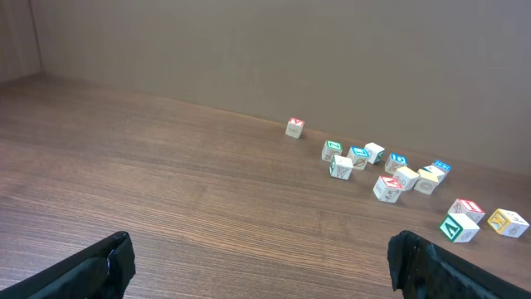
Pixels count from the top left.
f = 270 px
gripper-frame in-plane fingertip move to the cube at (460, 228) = 27.0 cm right, 19.0 cm down
